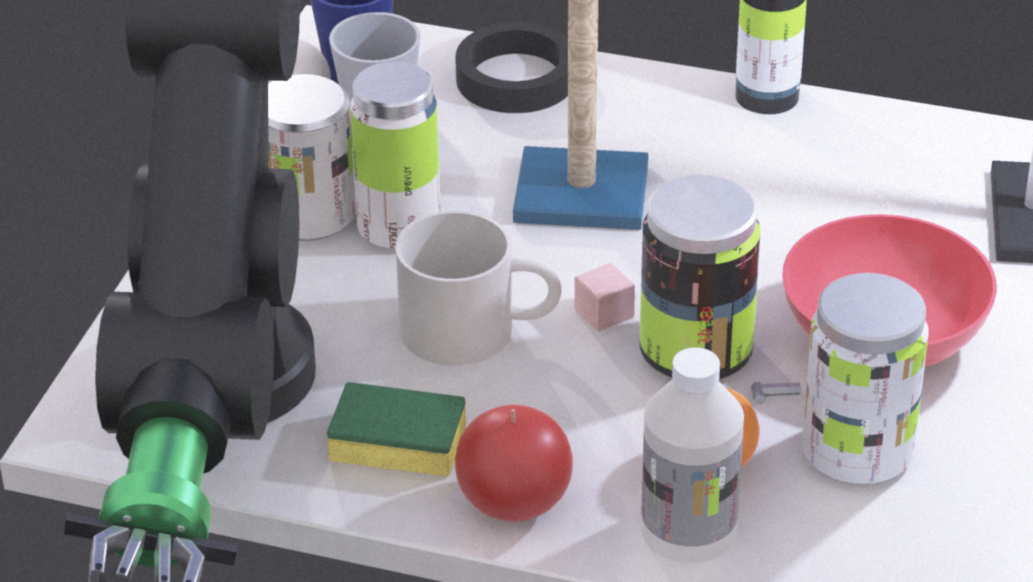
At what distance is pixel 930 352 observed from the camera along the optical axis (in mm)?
1847

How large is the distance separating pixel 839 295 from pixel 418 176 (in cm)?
37.2

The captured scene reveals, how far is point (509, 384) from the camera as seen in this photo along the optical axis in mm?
1893

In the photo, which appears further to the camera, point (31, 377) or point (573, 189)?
point (31, 377)

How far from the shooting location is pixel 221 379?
67.49 inches

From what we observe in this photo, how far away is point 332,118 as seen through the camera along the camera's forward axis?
196.7 centimetres

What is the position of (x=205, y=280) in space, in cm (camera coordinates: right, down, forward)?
(-20.6, -0.7, 173.4)

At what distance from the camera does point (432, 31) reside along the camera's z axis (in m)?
2.257

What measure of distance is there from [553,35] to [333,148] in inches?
11.96

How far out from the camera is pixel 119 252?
310.9cm

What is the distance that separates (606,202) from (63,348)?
1.108 metres

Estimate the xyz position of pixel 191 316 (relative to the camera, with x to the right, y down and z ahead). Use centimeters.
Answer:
(-21.5, 1.7, 172.9)

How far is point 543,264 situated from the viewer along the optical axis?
74.57 inches

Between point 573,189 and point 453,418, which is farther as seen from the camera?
point 573,189

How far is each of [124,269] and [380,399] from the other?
1.300m

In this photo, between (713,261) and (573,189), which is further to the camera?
(573,189)

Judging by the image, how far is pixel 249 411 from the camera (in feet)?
5.647

